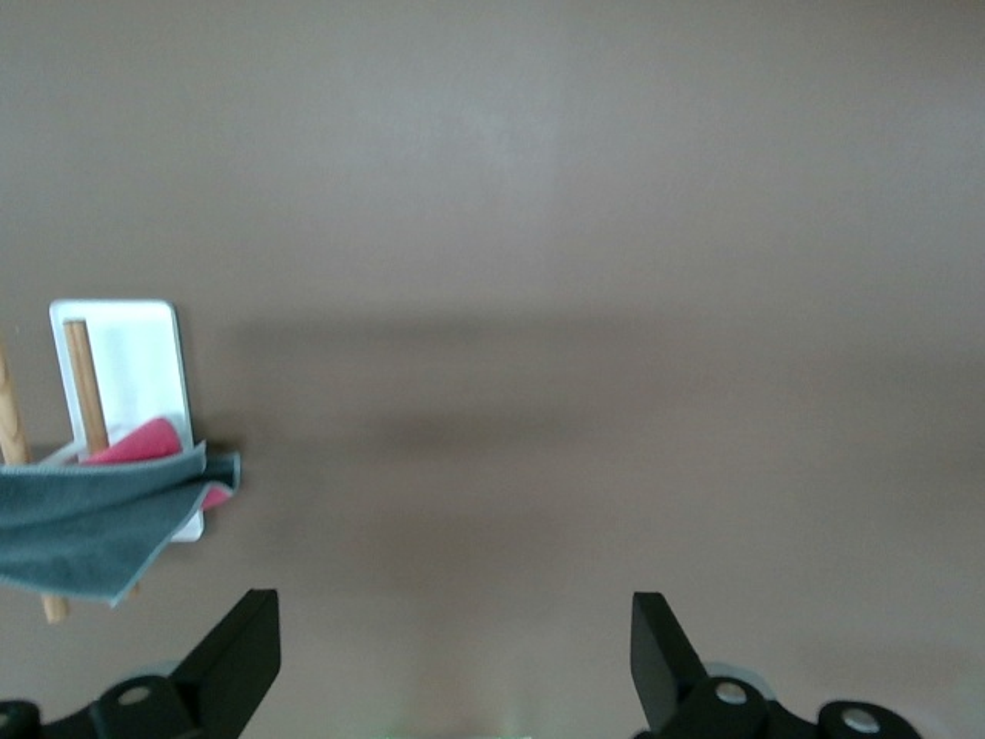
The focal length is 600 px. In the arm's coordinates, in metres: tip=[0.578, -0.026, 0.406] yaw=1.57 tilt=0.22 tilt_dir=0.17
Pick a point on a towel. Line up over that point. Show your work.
Towel: at (83, 527)
Spot straight below the gripper: (468, 312)
Gap right in the image ~ -0.309 m
Gap up in the image ~ -0.141 m
Image right, in the arm's axes = (cos(yaw), sin(yaw)) = (cos(1.57), sin(1.57)) = (0.001, 1.000)
Image up, in the arm's axes = (-sin(yaw), cos(yaw)) = (-1.000, 0.001)
Move = gap right * image right + gap up * image up = -0.309 * (0.001, 1.000) + (-0.141) * (-1.000, 0.001) = (0.141, -0.309) m
Target = tip + move = (0.578, -0.026) + (0.141, -0.309) = (0.719, -0.335) m
Length of the move = sqrt(0.141**2 + (-0.309)**2) = 0.340 m
Lined up before moving (within 0.02 m)? 0.340 >= 0.02, so no
